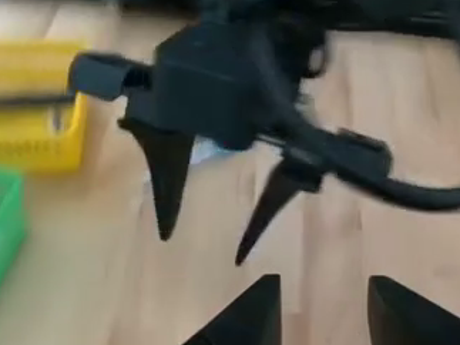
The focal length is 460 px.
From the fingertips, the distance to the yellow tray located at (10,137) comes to 12.9 in.
